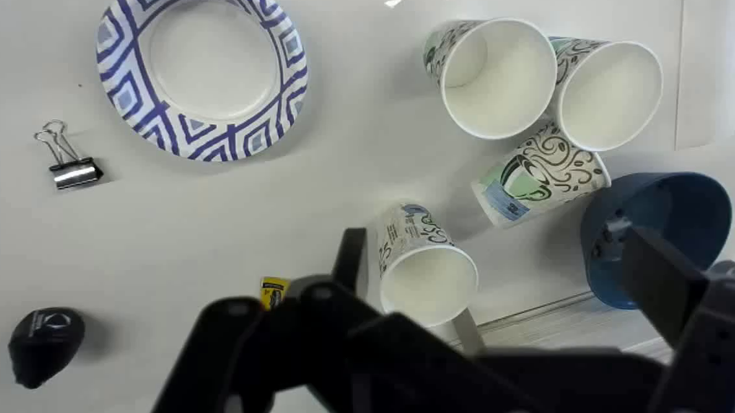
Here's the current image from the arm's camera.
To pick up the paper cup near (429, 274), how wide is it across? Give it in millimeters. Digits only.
80
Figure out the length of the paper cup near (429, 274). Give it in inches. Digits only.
4.7
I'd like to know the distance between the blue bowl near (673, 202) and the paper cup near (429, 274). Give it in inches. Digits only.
12.6
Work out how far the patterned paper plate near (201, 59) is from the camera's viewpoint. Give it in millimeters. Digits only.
393
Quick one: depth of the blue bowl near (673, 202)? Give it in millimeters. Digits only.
573
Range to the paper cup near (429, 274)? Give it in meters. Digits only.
0.483
